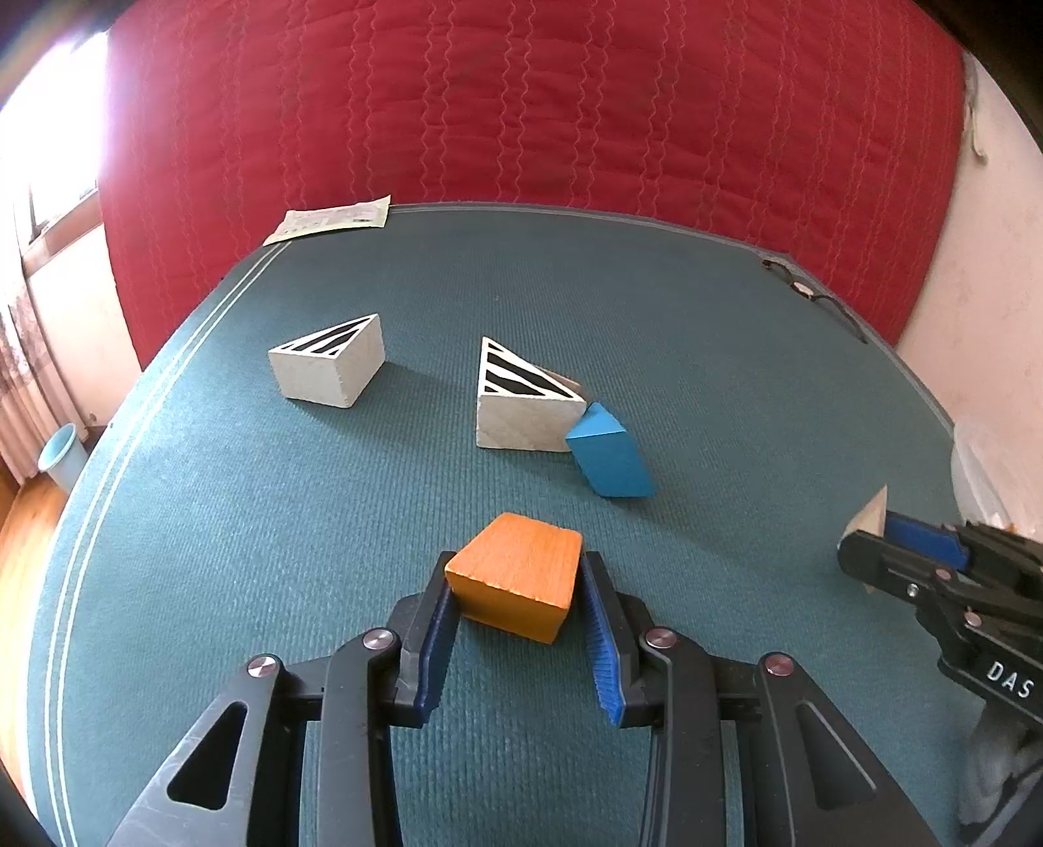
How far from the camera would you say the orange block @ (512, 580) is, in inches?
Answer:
3.5 in
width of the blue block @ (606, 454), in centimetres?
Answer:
2.3 cm
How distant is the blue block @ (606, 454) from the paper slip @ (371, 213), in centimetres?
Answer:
42.8 cm
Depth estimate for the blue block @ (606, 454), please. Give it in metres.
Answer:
0.146 m
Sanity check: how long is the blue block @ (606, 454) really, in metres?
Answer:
0.037 m
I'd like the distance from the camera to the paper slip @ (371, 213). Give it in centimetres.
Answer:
38.4 cm
